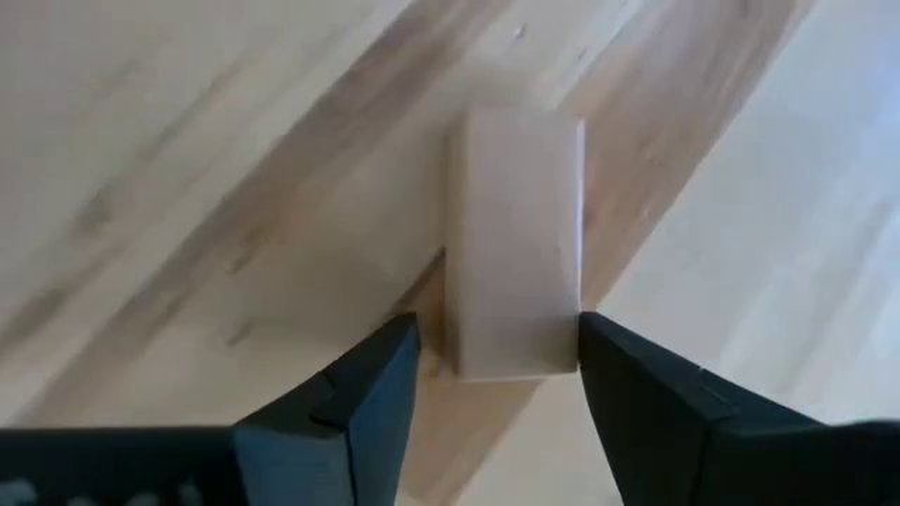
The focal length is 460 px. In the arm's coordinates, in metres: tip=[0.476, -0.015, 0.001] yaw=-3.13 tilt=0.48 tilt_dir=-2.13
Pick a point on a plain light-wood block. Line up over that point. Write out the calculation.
Plain light-wood block: at (513, 239)
Going straight down, the gripper lands at: (504, 331)
Error right in the image ≈ -0.001 m
Error up in the image ≈ 0.021 m
Image right, in the arm's axes = (cos(yaw), sin(yaw)) = (cos(-3.13), sin(-3.13)) = (-1.000, -0.012)
Image up, in the arm's axes = (-sin(yaw), cos(yaw)) = (0.012, -1.000)
Move = error right · image right + error up · image up = -0.001 · (-1.000, -0.012) + 0.021 · (0.012, -1.000) = (0.001, -0.021) m
Target = tip + move = (0.476, -0.015) + (0.001, -0.021) = (0.477, -0.036) m
Distance to move = √(0.001² + (-0.021)²) = 0.021 m
Lined up before moving (within 0.02 m)? 0.021 ≥ 0.02, so no
